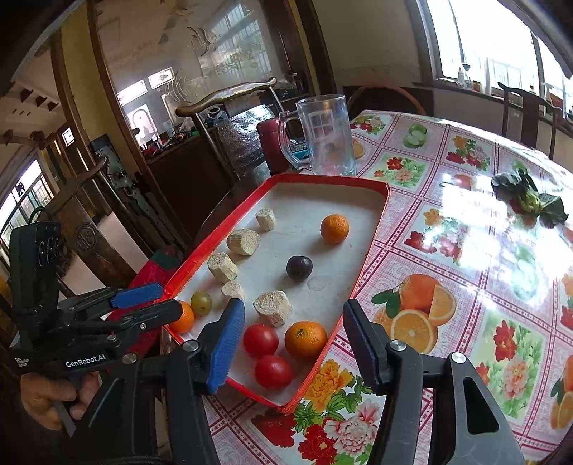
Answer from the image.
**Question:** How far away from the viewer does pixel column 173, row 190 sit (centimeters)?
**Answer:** 106.9

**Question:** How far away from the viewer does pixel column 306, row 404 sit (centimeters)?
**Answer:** 14.5

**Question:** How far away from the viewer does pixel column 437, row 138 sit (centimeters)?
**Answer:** 34.7

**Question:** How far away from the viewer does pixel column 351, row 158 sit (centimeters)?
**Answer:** 34.4

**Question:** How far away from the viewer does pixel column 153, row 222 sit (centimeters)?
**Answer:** 106.8

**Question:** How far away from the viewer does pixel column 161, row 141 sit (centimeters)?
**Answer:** 102.6

